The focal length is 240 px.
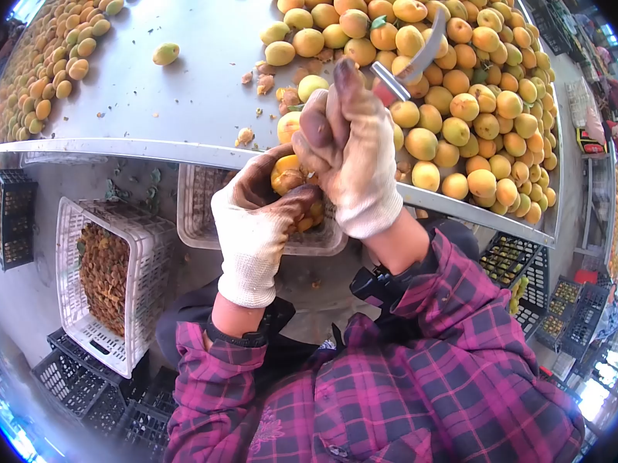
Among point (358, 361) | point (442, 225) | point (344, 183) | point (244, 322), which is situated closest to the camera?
point (344, 183)

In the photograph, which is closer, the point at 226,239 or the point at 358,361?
the point at 226,239

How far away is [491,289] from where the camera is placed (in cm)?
20.5

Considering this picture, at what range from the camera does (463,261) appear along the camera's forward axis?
213 millimetres

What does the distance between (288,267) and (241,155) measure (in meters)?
0.562

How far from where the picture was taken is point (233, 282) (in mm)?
202

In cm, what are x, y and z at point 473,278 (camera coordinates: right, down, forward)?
(18.1, 5.4, 21.1)

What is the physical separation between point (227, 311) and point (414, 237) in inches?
7.34

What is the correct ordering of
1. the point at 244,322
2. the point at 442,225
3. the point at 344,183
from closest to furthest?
the point at 344,183 < the point at 244,322 < the point at 442,225

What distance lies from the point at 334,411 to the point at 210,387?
0.473 ft

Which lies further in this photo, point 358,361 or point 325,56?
point 325,56

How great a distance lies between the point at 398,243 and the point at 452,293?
0.091m

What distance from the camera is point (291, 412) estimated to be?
0.685 ft

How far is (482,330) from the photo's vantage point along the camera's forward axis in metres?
0.178

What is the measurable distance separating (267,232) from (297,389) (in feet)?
0.674

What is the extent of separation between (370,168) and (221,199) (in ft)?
0.425

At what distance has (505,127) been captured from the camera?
0.284m

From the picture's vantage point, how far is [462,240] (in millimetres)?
266

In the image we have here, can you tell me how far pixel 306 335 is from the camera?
0.808 metres

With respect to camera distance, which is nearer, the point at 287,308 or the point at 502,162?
the point at 287,308

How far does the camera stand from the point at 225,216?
20.1 centimetres

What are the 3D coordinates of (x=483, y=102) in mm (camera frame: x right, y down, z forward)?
(285, -204, 262)

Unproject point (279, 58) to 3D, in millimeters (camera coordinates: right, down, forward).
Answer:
(-42, -256, 280)
